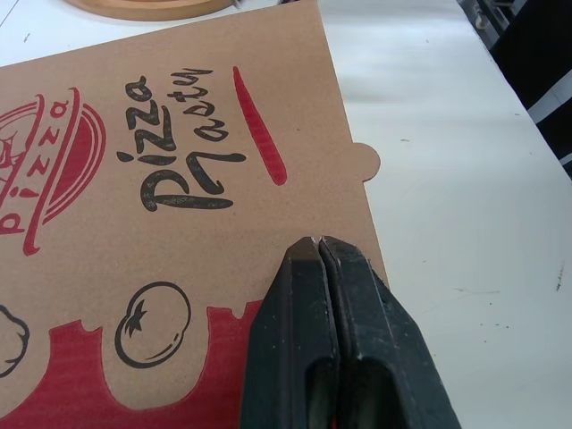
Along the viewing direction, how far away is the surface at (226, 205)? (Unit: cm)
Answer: 11 cm
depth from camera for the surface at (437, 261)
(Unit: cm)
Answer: 15 cm
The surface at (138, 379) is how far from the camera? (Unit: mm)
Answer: 89 mm
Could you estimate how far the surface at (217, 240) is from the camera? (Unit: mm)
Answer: 105 mm
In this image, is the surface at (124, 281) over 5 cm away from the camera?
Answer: yes
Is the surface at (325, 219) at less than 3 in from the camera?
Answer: no
